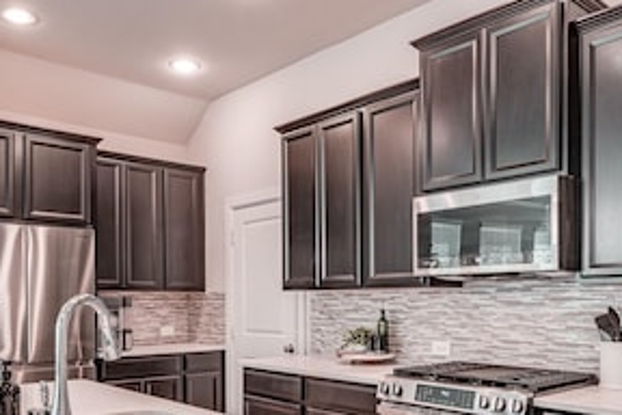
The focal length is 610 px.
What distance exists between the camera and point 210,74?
5023 millimetres

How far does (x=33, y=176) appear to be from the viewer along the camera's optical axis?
170 inches

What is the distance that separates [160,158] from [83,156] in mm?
1019

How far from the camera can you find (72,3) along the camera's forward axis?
383 centimetres

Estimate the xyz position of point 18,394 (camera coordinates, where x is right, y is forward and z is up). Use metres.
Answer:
(-0.85, 1.72, -0.55)

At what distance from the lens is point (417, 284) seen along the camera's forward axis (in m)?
3.35

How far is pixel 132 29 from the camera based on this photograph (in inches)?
165

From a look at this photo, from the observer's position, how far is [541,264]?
2.71m

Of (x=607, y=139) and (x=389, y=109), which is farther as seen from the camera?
(x=389, y=109)

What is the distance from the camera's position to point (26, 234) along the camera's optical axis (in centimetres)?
413

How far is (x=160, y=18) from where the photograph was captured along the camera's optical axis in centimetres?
404

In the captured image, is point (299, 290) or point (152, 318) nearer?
point (299, 290)

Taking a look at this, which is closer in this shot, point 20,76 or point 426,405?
point 426,405

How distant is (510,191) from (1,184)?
3.29m

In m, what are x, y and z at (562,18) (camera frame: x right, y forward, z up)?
(1.09, 2.80, 0.80)

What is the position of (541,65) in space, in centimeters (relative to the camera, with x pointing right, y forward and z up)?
(103, 285, 61)

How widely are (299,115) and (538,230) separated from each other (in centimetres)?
239

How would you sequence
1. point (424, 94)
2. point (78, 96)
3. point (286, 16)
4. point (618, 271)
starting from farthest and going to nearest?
point (78, 96)
point (286, 16)
point (424, 94)
point (618, 271)

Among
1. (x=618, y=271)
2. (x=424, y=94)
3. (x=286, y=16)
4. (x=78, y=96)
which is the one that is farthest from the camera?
(x=78, y=96)

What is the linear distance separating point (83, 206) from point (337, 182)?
200cm

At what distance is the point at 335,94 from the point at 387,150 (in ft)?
3.33

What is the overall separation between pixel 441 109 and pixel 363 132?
0.62 meters

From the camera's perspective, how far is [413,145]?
345 centimetres
